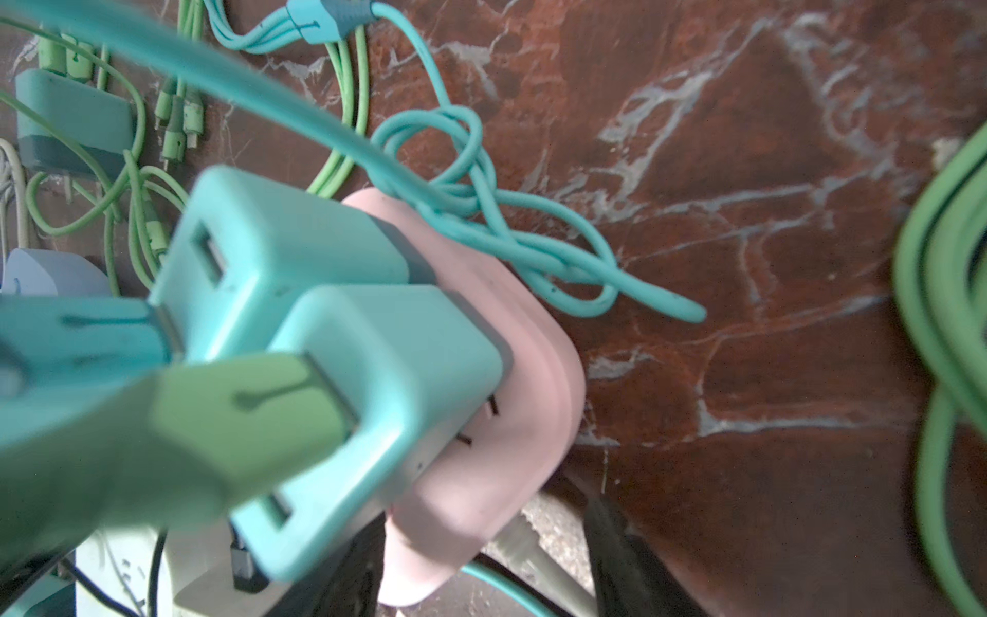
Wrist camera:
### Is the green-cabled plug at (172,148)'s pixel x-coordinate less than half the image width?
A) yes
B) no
A

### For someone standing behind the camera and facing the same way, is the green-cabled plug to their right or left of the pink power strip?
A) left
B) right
A

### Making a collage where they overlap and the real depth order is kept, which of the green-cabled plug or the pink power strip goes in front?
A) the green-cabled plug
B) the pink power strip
B

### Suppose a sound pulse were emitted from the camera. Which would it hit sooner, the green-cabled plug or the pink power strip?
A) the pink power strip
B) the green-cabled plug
A

